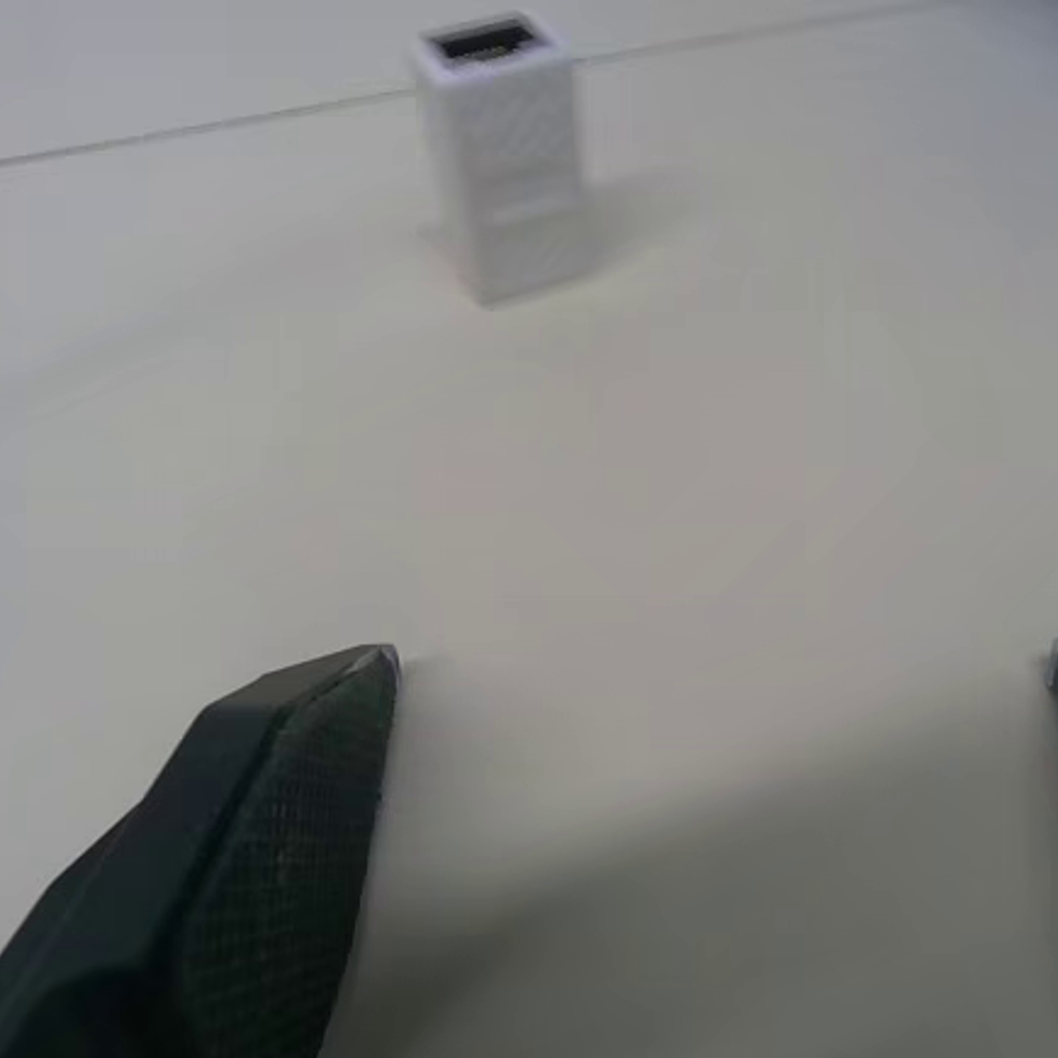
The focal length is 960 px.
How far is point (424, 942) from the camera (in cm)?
8.7
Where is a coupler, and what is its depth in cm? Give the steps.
Location: (504, 149)
Endpoints: (439, 171), (579, 142)
Size in the image = √((579 − 439)² + (171 − 142)²) = 143 px
True size ≈ 2.0 cm
Depth = focal length × true size ÷ size in the image = 960 × 2.0 ÷ 143 = 13.4 cm
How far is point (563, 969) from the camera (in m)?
0.086
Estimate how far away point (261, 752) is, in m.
0.069
